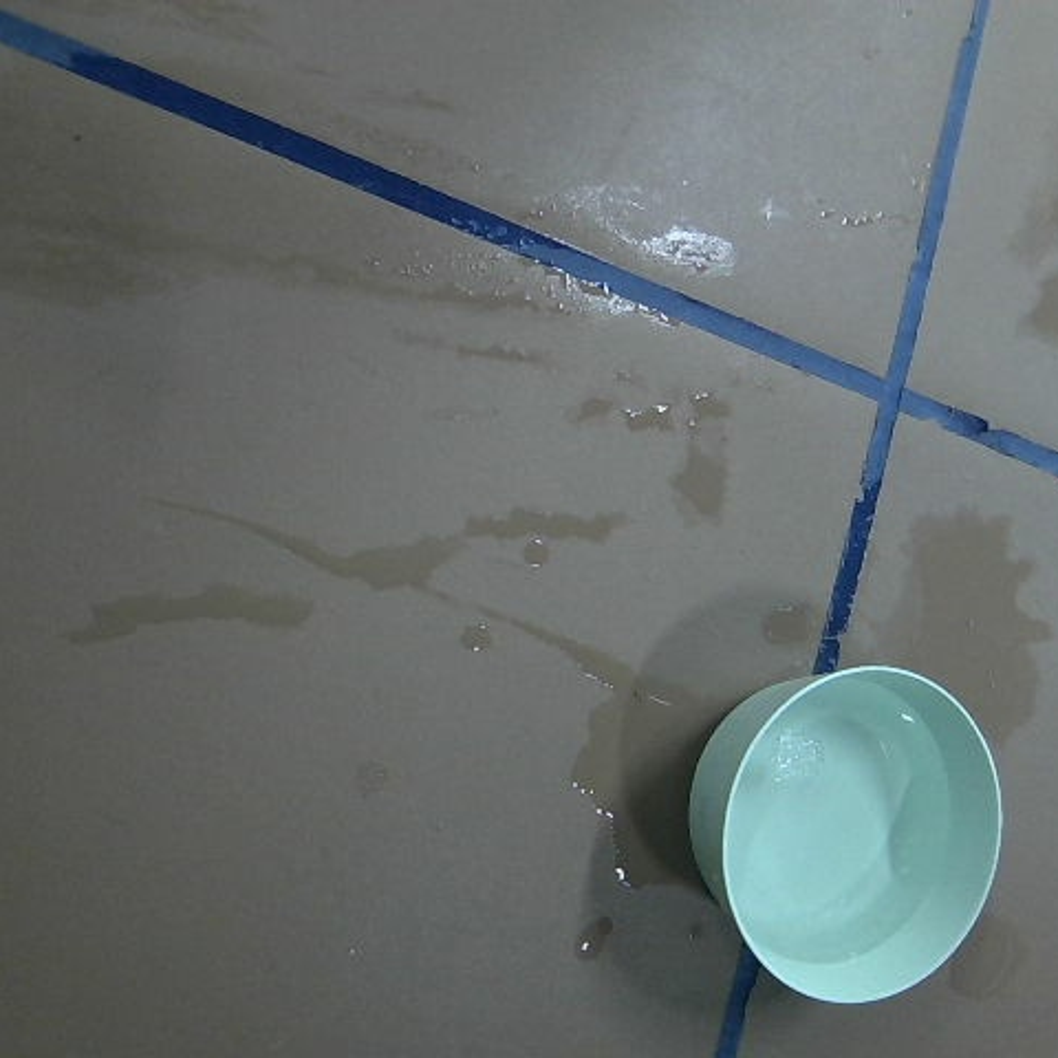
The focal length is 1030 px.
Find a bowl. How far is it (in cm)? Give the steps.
Position in the image: (845, 792)
Endpoints: (818, 677), (882, 997)
Size in pixels = sqrt((882 - 818)**2 + (997 - 677)**2) = 326 px
Physical size ~ 11.7 cm
Depth = focal length * physical size / size in pixels = 1030 * 11.7 / 326 = 37.0 cm
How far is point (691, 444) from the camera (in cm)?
39.1
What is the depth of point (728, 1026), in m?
0.395
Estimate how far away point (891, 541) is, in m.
0.421
